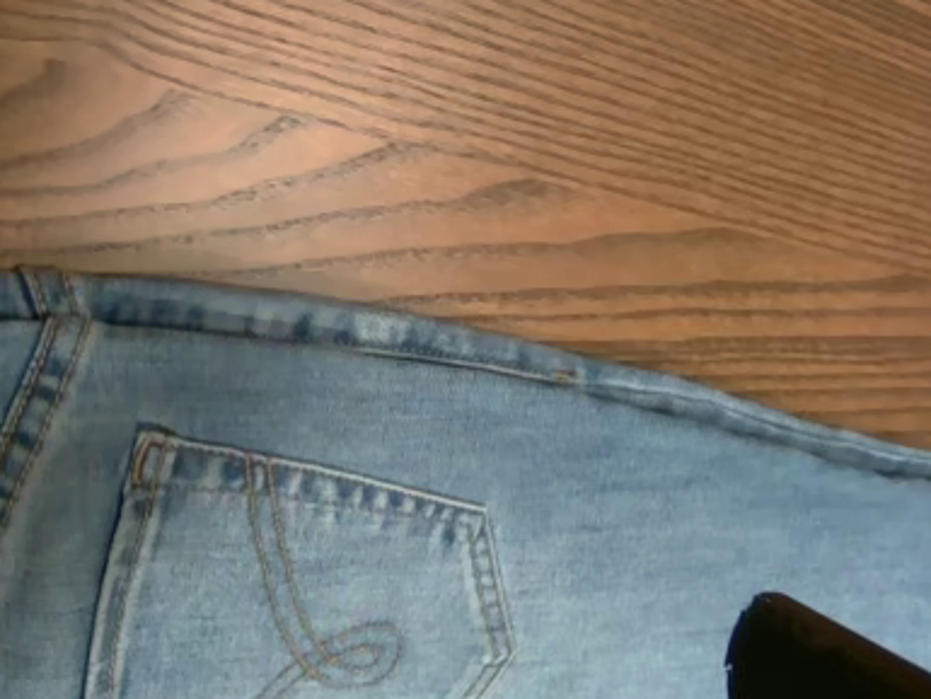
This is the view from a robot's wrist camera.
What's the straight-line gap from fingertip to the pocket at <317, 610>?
Right now, the pocket at <317, 610> is 6.2 inches from the gripper tips.

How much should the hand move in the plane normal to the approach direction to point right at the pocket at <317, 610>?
To line the gripper up with the pocket at <317, 610> in its own frame, it should move 0.6 inches to the left and 4.3 inches down.

